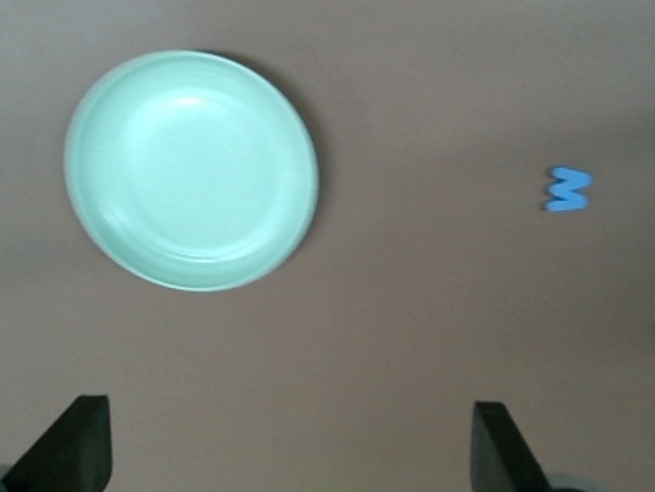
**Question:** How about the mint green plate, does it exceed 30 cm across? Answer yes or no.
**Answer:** no

